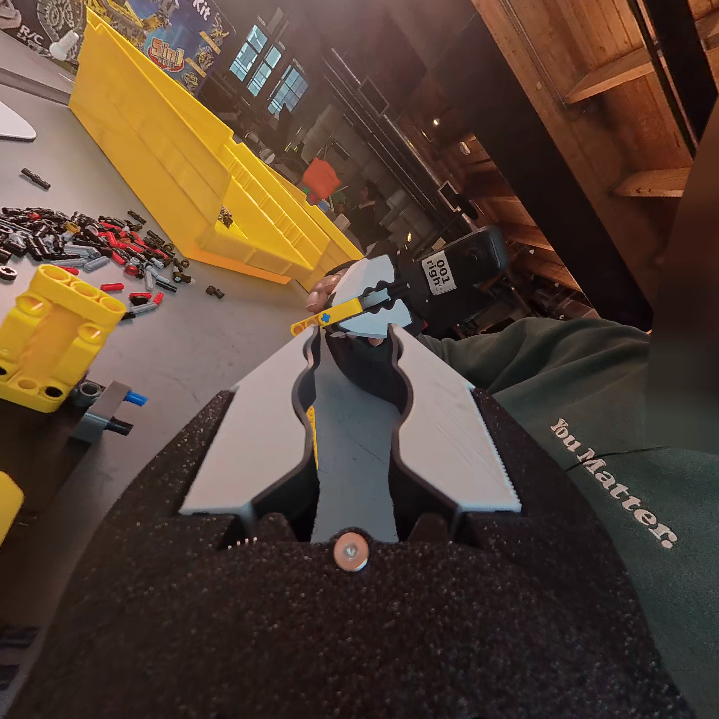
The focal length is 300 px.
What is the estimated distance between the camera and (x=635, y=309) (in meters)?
4.256

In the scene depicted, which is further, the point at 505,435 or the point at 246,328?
the point at 246,328

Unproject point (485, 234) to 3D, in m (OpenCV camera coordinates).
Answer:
(0.108, -0.108, 0.261)

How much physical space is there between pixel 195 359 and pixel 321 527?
0.504 feet

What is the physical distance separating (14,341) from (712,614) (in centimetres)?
36.4

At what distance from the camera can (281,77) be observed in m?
4.050

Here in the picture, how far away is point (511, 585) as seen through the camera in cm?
4.8

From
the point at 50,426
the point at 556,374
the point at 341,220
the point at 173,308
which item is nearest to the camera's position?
the point at 50,426

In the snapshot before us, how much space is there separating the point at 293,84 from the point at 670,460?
5574 mm

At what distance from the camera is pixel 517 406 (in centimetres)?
34.1

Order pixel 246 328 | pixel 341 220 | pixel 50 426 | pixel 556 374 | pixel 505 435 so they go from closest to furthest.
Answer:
1. pixel 505 435
2. pixel 50 426
3. pixel 246 328
4. pixel 556 374
5. pixel 341 220

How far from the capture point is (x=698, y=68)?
6.744ft

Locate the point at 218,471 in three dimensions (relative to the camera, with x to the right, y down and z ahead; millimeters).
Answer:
(-32, 26, 70)

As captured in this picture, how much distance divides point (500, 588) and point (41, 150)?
44.1 centimetres

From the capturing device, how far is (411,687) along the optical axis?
0.039m

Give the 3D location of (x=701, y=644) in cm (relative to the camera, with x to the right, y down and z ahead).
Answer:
(19.5, 16.2, 17.3)

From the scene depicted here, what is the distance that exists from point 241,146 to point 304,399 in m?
0.587

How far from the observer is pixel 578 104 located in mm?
3221

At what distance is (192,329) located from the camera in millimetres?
252

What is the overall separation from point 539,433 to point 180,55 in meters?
0.801

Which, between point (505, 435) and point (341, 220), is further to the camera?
point (341, 220)

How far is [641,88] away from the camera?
9.031 feet

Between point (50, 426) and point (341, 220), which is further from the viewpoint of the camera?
point (341, 220)
